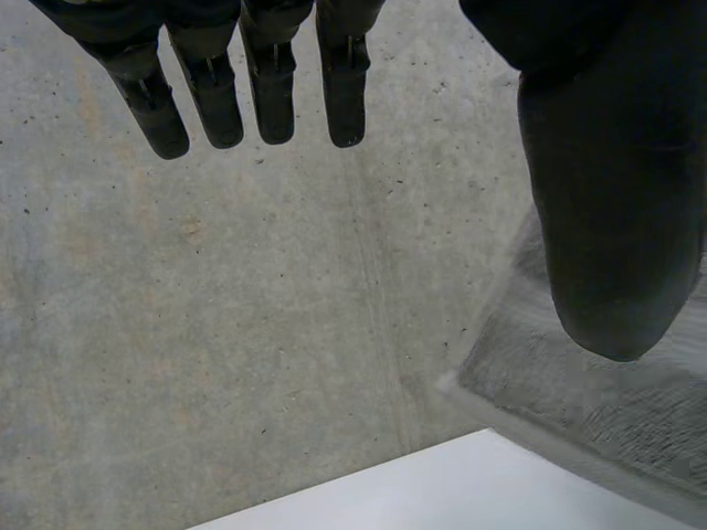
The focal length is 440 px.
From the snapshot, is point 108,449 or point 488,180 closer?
point 108,449

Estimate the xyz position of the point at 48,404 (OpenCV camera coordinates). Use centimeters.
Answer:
(-40.2, 17.9, 56.4)

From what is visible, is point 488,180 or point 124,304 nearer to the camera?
point 124,304

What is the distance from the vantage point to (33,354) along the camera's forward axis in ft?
1.843

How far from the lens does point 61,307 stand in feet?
1.874

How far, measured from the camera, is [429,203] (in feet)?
2.311

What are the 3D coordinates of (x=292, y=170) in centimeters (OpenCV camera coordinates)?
(-9.4, -14.7, 65.1)

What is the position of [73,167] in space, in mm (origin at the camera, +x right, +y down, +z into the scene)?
(-379, -137, 580)

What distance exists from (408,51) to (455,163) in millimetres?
199

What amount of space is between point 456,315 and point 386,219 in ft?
0.643

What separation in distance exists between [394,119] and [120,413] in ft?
1.934

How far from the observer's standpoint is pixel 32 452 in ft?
1.830

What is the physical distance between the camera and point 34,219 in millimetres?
567

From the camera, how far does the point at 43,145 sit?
572mm

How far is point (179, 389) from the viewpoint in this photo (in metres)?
0.603

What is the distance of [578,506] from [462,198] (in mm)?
459

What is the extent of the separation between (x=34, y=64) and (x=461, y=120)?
623mm

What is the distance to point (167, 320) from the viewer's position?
0.602 metres

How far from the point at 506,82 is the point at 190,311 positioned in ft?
2.105

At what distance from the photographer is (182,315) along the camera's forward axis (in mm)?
607
